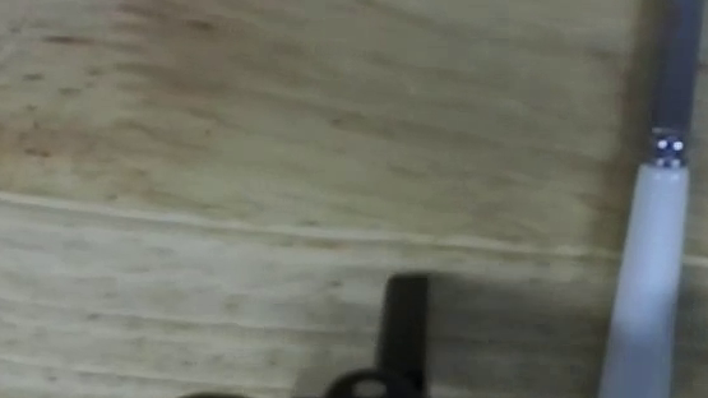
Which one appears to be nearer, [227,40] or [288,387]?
[227,40]

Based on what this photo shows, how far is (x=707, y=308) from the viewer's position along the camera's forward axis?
0.16 metres

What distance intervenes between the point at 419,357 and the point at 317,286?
0.04 m

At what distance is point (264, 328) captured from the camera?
0.17 metres

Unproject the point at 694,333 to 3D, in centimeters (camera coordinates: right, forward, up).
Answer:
(6.2, 16.5, -2.5)

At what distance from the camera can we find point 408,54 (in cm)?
15.2

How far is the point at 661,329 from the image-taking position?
15.8 centimetres

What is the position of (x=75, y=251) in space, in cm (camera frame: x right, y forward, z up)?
(-4.8, 16.8, -0.9)

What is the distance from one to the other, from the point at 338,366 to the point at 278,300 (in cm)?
1.7

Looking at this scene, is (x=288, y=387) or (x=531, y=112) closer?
(x=531, y=112)

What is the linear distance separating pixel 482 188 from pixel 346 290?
3.1 centimetres

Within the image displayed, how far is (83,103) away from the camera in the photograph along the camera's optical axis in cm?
15.9

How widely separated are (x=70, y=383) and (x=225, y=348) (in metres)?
0.03

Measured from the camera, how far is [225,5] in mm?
152

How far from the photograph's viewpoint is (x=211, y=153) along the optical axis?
160 millimetres

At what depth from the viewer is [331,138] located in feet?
0.52

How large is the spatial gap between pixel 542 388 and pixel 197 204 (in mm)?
71

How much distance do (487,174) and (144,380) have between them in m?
0.07

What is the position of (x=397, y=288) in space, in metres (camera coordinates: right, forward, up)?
(0.007, 0.156, -0.015)

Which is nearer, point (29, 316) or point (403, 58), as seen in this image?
point (403, 58)

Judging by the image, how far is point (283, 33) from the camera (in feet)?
0.50
